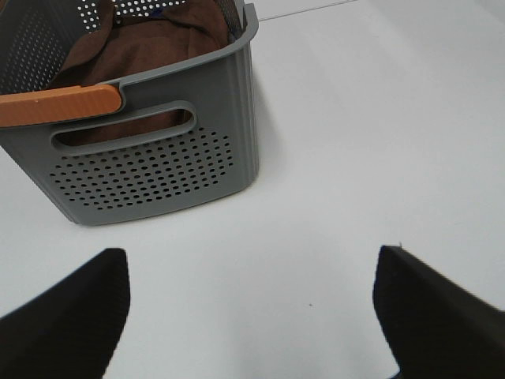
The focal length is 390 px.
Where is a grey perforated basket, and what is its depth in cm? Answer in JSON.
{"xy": [150, 170], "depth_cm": 37.2}
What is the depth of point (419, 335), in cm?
9.5
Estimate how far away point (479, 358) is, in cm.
7.1
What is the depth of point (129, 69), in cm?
43.8
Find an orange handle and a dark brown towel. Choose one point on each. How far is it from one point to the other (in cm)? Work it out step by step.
Orange handle: pixel (60, 103), depth ≈ 28.6 cm
Dark brown towel: pixel (150, 43), depth ≈ 45.2 cm
Difference across the image ≈ 10.1 cm
Depth difference = 45.2 - 28.6 = 16.6 cm
Total distance = sqrt(difference across the image^2 + depth difference^2) = sqrt(10.1^2 + 16.6^2) = 19.4 cm
